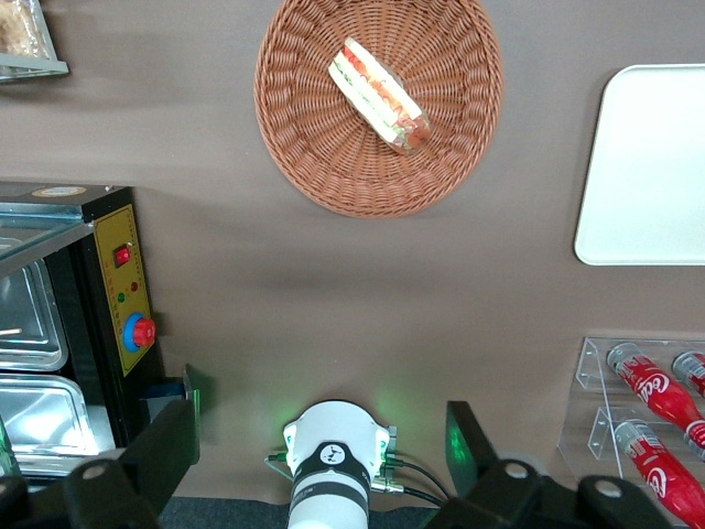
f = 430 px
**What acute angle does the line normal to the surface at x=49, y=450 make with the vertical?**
3°

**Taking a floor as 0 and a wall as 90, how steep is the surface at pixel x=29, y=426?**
1°

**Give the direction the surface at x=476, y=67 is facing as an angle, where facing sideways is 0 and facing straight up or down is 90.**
28°

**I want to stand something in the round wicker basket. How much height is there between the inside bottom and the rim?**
1.9 inches

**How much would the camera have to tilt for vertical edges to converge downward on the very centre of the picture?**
22°

